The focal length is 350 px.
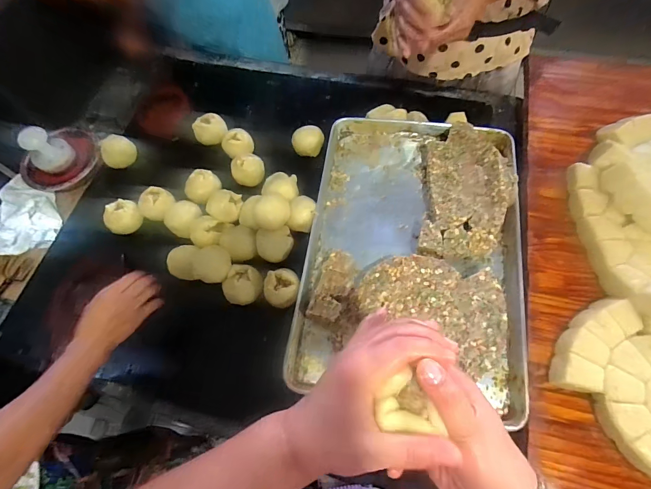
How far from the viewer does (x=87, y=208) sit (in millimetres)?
832

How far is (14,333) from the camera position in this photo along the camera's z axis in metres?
0.724

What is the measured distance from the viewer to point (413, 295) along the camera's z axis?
63.5 centimetres

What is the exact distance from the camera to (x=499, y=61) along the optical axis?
0.804 m

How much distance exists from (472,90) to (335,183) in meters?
0.460

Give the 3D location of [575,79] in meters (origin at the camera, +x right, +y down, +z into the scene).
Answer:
(0.608, -0.401, 0.852)

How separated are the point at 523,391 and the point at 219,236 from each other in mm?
615

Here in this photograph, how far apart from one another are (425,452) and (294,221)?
536 millimetres

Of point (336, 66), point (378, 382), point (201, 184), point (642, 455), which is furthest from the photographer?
point (336, 66)

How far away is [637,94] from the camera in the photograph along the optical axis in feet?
3.099

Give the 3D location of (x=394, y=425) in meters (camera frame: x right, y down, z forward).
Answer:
(0.050, 0.130, 0.252)

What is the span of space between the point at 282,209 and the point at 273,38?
62.5 cm

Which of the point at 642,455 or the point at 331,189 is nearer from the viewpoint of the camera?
the point at 642,455

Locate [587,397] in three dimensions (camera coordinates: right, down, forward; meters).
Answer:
(0.423, 0.247, 0.568)

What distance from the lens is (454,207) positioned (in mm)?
705

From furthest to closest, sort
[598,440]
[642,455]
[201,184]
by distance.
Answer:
[201,184]
[598,440]
[642,455]

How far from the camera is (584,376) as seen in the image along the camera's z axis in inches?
21.56

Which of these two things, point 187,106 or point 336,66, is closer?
point 187,106

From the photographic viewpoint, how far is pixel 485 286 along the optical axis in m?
0.631

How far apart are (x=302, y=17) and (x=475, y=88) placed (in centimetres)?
146.6

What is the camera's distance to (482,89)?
2.923ft

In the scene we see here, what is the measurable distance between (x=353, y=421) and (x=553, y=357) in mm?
497

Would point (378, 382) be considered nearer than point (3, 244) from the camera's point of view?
Yes
